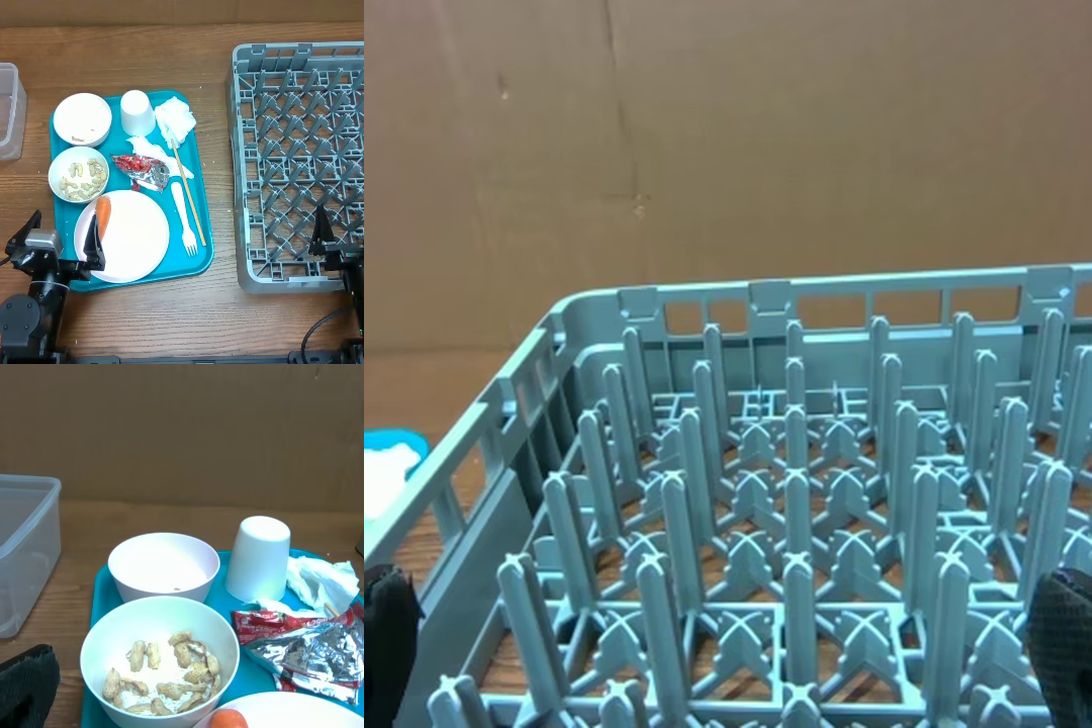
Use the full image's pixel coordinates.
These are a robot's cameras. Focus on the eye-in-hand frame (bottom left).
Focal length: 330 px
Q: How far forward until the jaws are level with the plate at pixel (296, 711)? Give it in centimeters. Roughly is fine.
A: approximately 10 cm
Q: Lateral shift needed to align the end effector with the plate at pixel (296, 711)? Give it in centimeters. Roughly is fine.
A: right 6 cm
